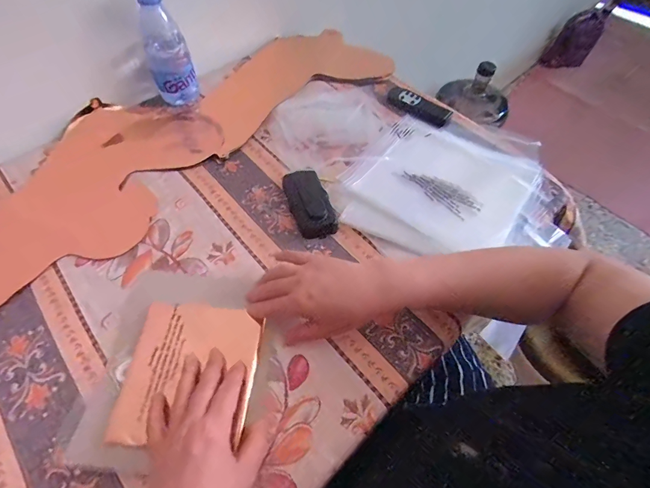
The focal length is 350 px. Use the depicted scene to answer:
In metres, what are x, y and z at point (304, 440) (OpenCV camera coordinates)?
(-0.020, 0.184, 0.324)

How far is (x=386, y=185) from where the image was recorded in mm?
485

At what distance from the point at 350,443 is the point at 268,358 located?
11.4 cm

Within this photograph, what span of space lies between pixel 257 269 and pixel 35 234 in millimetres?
283

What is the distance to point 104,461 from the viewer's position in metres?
0.307

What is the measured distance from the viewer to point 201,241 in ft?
1.433

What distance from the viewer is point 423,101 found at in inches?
22.30

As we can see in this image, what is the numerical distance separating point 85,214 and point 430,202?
1.488 ft

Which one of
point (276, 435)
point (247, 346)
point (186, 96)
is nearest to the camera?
point (276, 435)

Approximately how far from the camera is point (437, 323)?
0.386 metres

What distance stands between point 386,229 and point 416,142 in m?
0.191

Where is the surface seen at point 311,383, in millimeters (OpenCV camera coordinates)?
(-14, 142, 351)

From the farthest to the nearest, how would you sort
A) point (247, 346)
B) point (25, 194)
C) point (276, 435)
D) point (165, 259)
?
point (25, 194) > point (165, 259) > point (247, 346) > point (276, 435)

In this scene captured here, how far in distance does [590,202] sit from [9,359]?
174.3cm

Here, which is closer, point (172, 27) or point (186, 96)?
point (172, 27)

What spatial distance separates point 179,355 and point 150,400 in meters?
0.047

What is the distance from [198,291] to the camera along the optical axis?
0.395 metres

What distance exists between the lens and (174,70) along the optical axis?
53.8 cm

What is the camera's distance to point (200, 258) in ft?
1.388

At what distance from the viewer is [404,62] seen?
4.234 feet

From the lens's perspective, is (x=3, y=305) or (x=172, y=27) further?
(x=172, y=27)

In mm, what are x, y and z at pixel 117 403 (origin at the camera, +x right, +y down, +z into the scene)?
(-200, 154, 332)

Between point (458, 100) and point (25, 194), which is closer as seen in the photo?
point (25, 194)
